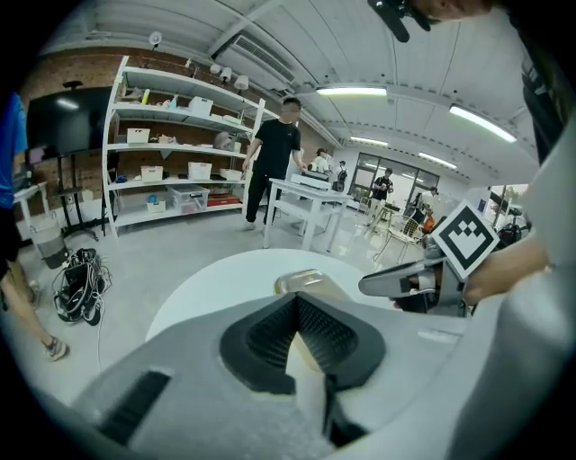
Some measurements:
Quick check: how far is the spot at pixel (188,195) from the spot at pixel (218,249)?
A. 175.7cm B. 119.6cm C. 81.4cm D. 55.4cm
C
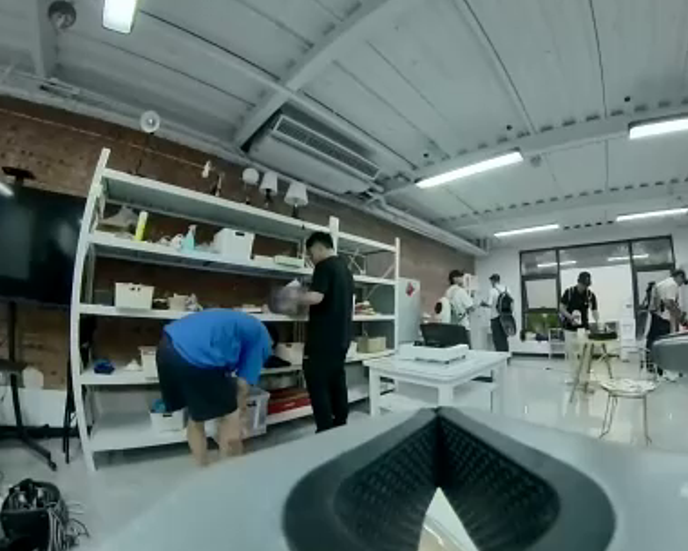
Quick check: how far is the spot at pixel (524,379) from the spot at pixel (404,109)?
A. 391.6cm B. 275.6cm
A
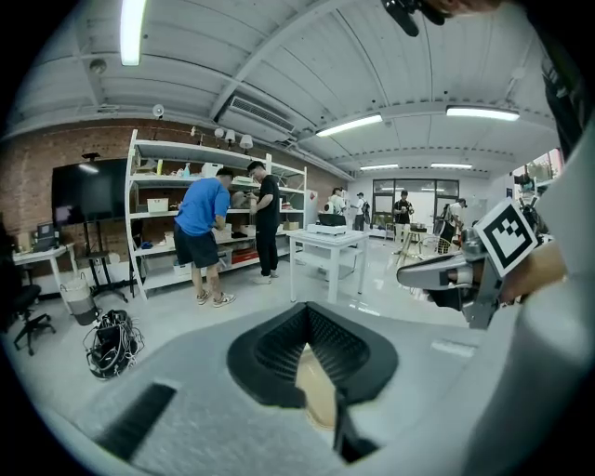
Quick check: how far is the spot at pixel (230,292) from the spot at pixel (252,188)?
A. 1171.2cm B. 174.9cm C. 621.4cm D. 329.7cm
B
